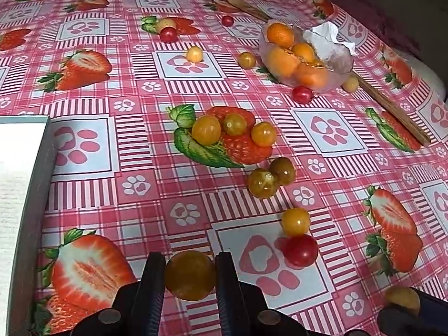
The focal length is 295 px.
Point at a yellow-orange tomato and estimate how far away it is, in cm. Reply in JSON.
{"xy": [190, 275], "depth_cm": 10.6}
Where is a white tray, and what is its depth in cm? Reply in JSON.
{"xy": [35, 193], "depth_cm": 15.9}
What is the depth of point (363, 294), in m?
0.175
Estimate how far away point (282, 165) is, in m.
0.213
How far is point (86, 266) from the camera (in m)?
0.165
